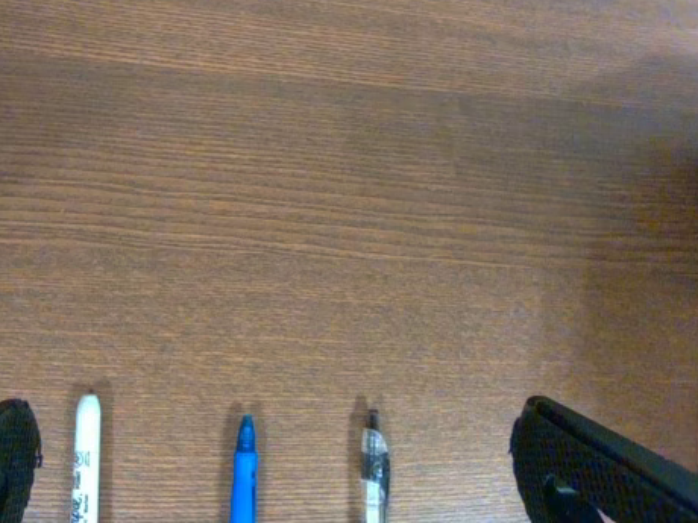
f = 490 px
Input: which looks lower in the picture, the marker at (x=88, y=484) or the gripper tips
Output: In the picture, the marker at (x=88, y=484) appears lower than the gripper tips.
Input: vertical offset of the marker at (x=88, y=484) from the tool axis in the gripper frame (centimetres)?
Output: It's 12.3 cm down in the gripper's frame.
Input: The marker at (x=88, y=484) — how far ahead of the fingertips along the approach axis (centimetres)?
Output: About 8.4 cm, forward only.
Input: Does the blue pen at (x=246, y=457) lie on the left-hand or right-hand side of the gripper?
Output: Confirmed: left.
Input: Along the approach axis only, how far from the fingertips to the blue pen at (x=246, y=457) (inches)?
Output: Around 3.7 in to go.
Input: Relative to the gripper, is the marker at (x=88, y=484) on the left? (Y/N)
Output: Y
